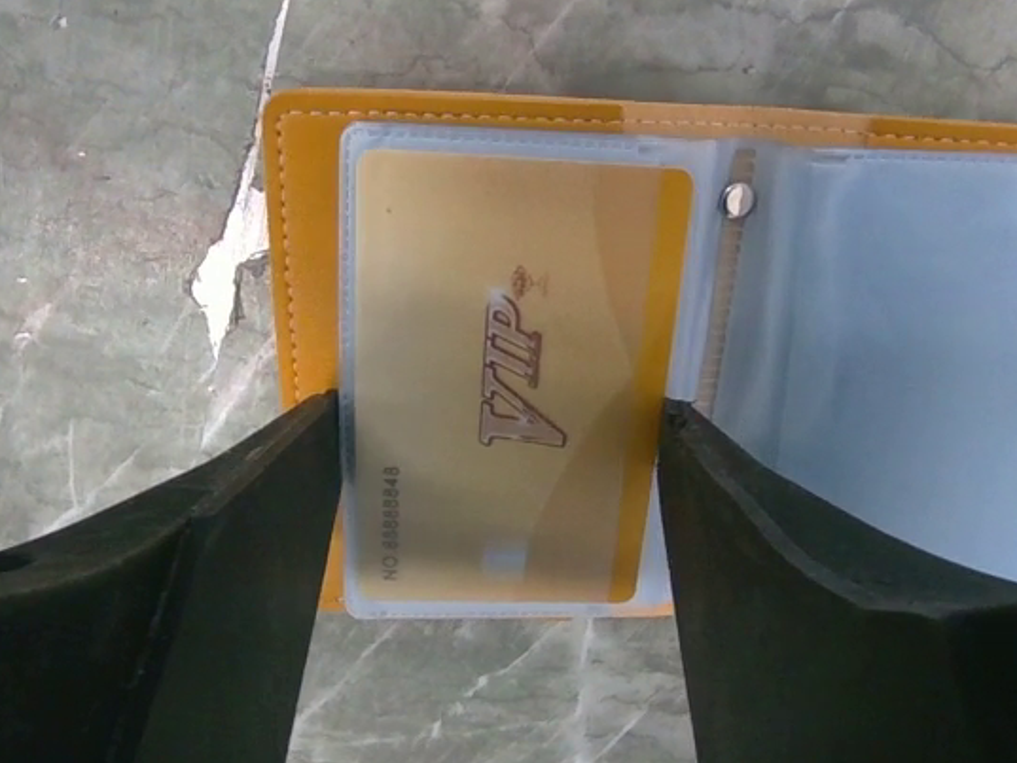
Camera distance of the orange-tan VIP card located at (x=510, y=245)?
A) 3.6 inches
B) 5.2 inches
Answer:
B
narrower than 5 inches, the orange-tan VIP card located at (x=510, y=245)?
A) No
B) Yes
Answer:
B
